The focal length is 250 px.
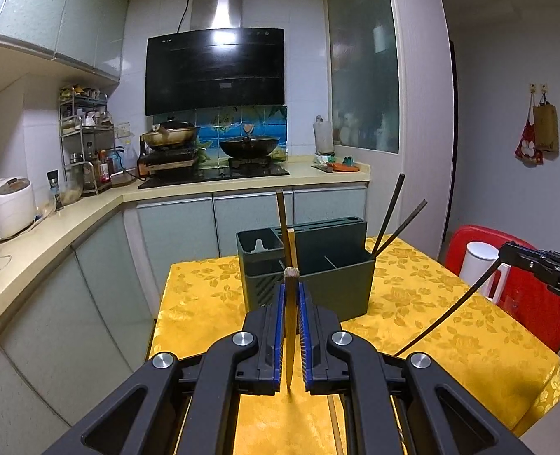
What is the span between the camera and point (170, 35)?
42.93 inches

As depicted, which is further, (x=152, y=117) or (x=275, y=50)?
(x=152, y=117)

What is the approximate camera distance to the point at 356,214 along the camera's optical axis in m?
1.255

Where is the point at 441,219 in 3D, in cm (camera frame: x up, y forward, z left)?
(3.7, 104.9, -77.9)

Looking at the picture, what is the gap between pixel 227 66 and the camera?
1244 millimetres

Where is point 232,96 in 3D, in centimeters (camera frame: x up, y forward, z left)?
(76.0, 132.4, 28.2)

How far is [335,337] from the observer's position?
2.90 inches

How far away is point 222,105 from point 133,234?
2.839 feet

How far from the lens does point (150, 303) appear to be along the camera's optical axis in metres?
1.213

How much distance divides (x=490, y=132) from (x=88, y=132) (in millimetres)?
2868

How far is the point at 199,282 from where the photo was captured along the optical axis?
545 millimetres

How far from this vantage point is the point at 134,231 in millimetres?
1062

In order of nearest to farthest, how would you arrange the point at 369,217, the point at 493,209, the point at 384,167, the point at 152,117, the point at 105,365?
the point at 105,365 < the point at 384,167 < the point at 369,217 < the point at 152,117 < the point at 493,209

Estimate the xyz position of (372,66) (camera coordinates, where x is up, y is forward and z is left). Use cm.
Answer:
(78.2, 99.1, -44.2)

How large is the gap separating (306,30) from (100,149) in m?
1.538

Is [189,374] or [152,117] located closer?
[189,374]

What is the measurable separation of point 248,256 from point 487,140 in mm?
2296

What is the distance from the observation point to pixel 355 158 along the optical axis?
4.283 feet

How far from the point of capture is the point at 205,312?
0.448m

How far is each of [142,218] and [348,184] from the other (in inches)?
39.06

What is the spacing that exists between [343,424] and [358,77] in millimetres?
1427

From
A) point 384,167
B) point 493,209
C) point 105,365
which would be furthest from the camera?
point 493,209

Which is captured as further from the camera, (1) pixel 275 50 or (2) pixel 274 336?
(1) pixel 275 50
